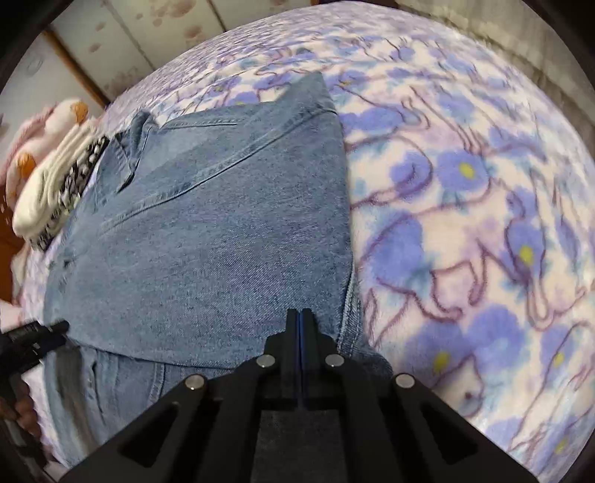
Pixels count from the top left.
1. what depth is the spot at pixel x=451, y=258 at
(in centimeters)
10.9cm.
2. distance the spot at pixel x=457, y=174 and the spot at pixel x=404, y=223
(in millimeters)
58mm.
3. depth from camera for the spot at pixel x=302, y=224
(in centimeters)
13.6cm.
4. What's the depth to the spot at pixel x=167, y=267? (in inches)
6.0in.
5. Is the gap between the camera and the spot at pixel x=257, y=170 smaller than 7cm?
No.
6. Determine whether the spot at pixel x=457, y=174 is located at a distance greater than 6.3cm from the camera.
Yes.
